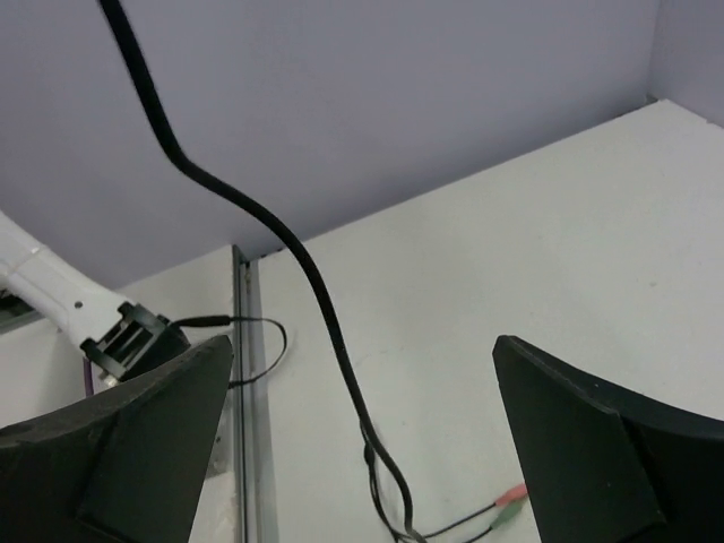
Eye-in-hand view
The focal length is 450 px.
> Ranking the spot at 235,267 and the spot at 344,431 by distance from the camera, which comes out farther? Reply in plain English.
I'd go with the spot at 235,267.
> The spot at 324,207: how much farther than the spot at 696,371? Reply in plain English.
I'd say 0.323 m.
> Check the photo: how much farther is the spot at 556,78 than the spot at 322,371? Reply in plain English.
I'd say 0.140 m.
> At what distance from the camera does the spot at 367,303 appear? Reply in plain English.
Its depth is about 0.584 m.
